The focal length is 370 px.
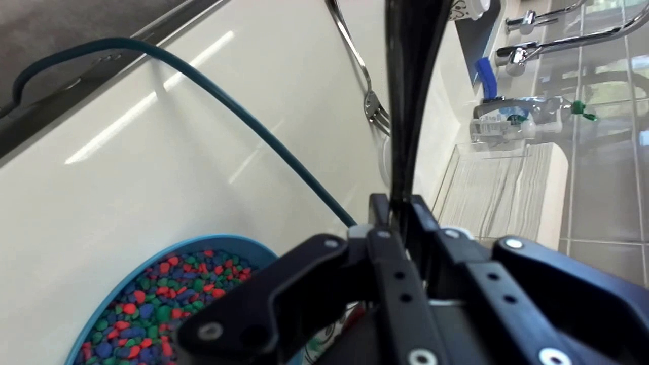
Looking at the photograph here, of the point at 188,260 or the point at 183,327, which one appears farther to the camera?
the point at 188,260

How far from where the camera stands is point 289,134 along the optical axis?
397mm

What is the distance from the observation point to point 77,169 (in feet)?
0.79

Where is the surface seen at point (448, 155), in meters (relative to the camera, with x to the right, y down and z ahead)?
(0.246, -0.058, 0.755)

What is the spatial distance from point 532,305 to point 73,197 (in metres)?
0.26

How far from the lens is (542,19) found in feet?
3.83

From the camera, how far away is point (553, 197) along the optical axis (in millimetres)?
629

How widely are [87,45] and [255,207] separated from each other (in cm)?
19.6

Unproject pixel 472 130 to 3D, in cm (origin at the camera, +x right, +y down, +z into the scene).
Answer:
(34.0, -12.5, 87.1)

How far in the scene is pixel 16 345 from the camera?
21.3cm

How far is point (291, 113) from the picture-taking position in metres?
0.40

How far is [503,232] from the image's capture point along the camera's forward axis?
60.4 cm

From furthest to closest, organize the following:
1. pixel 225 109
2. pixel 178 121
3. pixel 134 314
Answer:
pixel 225 109 → pixel 178 121 → pixel 134 314

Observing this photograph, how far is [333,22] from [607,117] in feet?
2.39

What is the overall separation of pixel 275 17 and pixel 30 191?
27.2cm

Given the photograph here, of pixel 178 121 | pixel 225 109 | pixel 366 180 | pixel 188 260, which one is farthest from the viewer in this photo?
pixel 366 180

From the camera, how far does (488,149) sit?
0.79 meters

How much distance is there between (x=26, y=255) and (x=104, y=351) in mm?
74

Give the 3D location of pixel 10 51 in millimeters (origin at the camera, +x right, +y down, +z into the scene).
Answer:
(-739, -309, 868)

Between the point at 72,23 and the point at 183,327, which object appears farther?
the point at 72,23

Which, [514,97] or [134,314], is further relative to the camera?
[514,97]

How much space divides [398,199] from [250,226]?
0.732 ft

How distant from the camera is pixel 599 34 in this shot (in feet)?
3.33
